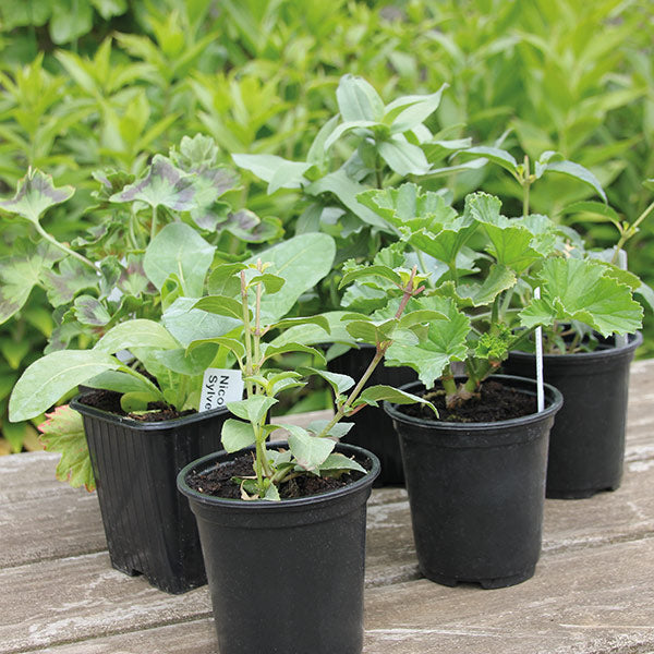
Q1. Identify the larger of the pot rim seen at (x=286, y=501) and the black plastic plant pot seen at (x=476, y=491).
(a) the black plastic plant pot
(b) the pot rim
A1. a

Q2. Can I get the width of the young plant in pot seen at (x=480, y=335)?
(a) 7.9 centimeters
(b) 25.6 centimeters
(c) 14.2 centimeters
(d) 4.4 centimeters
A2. c

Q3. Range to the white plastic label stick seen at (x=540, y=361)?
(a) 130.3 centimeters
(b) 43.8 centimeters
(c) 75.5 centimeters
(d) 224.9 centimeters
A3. c

